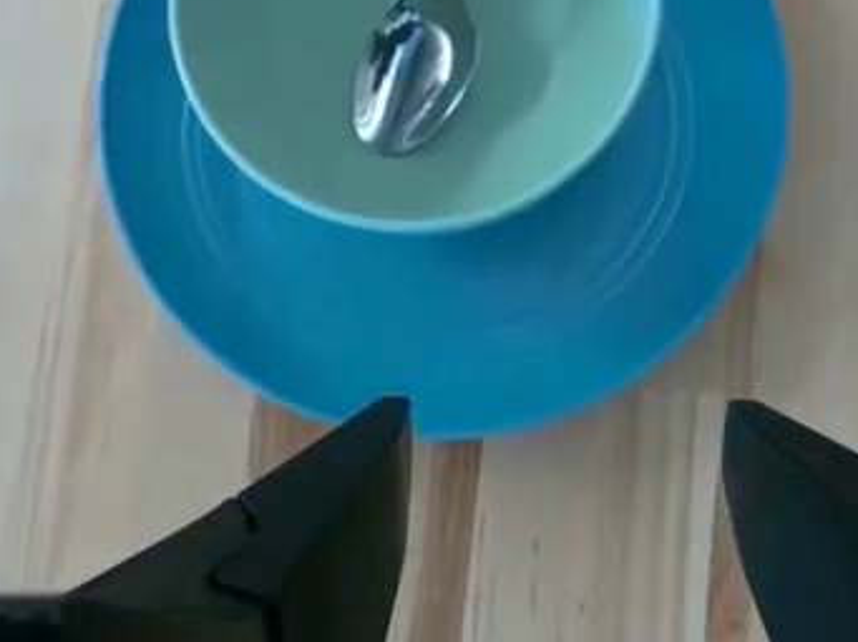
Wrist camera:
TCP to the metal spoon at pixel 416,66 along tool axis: 0.19 m.
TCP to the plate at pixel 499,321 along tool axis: 0.19 m.
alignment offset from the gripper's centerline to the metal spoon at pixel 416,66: Left by 0.04 m, up by 0.04 m.
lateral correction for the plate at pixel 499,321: Left.
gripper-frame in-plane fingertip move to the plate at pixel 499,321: Left by 0.01 m, down by 0.06 m.
